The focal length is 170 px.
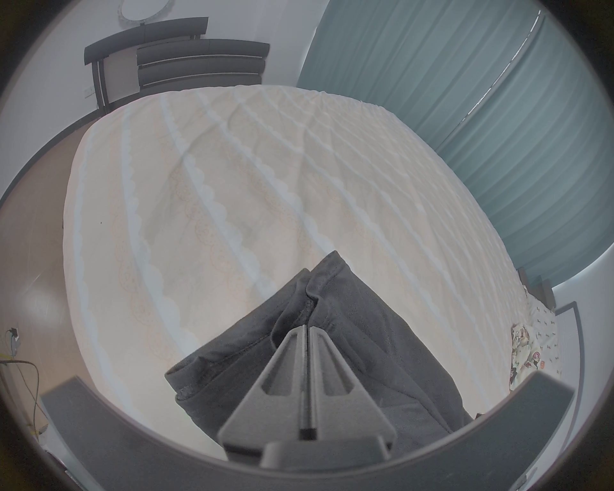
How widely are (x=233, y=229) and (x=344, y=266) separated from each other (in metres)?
0.112

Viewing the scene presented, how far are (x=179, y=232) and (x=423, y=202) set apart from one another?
420 millimetres

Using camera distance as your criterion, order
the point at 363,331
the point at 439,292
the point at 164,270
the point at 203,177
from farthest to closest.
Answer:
the point at 439,292
the point at 203,177
the point at 363,331
the point at 164,270

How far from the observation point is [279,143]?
0.779ft

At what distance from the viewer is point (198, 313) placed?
10.7 cm

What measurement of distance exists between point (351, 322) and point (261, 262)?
0.095m

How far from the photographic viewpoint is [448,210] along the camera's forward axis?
1.205 feet

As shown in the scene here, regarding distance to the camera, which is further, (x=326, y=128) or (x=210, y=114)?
(x=326, y=128)

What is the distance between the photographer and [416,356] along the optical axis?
0.132m

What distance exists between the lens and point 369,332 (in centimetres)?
13.4

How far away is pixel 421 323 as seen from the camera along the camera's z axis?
0.560 feet

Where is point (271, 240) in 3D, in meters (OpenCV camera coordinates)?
(-0.034, -0.005, 0.156)

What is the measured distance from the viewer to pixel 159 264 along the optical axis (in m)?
0.109

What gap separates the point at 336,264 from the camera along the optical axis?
158 millimetres

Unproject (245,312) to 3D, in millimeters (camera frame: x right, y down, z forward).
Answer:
(-48, 53, 121)

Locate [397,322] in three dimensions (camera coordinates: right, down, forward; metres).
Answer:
(0.091, 0.077, 0.144)

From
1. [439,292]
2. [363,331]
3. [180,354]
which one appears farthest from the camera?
[439,292]

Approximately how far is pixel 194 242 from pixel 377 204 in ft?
0.794

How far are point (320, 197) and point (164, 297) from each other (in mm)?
191

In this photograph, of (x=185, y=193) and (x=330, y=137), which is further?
(x=330, y=137)

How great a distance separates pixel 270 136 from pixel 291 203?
0.508ft

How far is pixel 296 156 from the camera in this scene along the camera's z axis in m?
0.229

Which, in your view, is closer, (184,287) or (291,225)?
(184,287)
